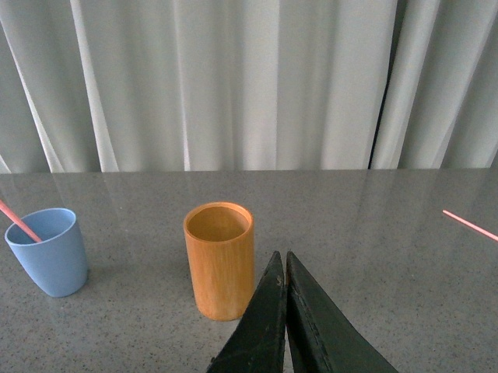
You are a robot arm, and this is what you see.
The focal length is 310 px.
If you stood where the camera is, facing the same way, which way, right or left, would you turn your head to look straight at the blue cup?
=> left
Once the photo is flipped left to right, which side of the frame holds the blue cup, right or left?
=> right
